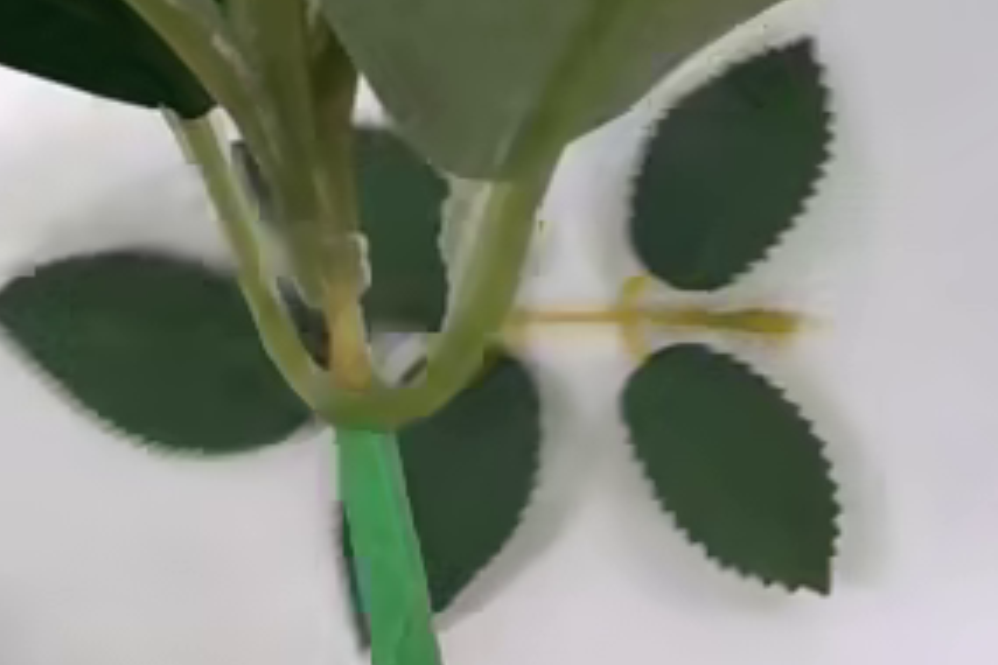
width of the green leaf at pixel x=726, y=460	2.7 cm
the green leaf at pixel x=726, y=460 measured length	4.5 cm
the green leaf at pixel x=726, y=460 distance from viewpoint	22.2 cm
